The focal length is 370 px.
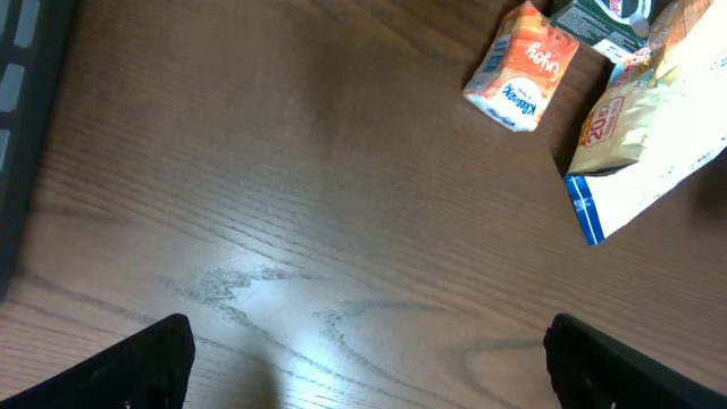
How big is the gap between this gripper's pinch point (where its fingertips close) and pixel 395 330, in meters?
0.216

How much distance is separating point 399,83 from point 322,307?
0.587 feet

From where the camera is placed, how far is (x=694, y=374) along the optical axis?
0.350 metres

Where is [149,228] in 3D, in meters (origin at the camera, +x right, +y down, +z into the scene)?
(-0.153, 0.016, 0.259)

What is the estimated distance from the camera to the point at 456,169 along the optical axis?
286mm

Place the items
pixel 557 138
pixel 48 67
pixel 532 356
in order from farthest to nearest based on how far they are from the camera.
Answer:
pixel 532 356, pixel 557 138, pixel 48 67

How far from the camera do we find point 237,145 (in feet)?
0.852

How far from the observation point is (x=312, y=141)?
0.876ft

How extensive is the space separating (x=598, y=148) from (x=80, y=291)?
384mm

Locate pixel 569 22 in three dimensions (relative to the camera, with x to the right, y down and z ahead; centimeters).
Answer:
(13.8, -12.4, 24.7)

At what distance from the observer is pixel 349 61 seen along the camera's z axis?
0.262 meters

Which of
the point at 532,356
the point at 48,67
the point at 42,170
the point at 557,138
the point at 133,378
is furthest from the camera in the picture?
the point at 532,356

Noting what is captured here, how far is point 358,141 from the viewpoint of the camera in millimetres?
272

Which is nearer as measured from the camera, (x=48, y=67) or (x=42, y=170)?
(x=48, y=67)

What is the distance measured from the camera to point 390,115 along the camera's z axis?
272 mm

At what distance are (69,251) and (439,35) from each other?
0.303 m

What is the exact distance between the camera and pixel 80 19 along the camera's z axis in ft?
0.767

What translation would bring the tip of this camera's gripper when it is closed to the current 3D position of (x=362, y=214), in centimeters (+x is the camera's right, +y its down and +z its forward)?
(-0.1, -2.7, 18.5)

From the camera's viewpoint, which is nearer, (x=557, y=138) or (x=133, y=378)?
(x=133, y=378)

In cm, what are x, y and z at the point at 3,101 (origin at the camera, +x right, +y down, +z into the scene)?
(-19.4, -5.6, 19.6)

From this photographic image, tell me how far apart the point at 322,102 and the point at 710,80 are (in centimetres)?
27.0

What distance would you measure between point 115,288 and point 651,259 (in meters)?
0.438

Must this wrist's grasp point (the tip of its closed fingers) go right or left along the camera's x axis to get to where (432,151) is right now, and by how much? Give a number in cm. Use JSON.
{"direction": "right", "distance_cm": 5.2}

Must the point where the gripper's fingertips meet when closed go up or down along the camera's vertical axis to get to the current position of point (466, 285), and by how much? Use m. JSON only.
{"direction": "down", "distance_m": 0.032}

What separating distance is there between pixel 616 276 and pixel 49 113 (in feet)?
1.483

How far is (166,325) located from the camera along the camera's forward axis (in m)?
0.084
